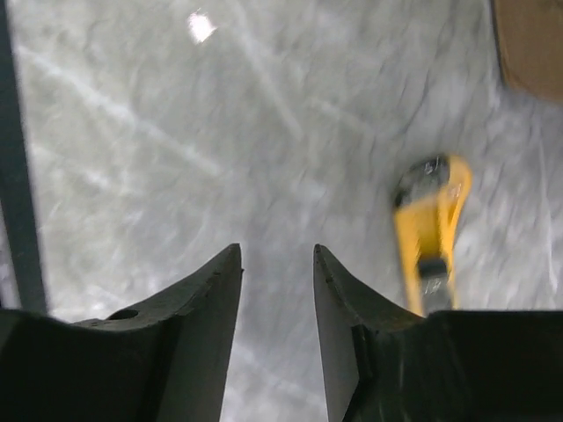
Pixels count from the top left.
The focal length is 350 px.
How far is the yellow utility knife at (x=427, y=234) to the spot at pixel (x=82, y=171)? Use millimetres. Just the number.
162
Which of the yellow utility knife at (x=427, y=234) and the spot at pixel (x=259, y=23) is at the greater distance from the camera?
yellow utility knife at (x=427, y=234)
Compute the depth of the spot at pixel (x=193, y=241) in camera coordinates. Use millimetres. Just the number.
172
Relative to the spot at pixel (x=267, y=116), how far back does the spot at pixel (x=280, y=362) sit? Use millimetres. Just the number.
64
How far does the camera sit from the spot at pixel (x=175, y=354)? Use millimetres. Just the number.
66
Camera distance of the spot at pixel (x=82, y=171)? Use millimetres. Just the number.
158
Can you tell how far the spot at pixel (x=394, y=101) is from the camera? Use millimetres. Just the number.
139
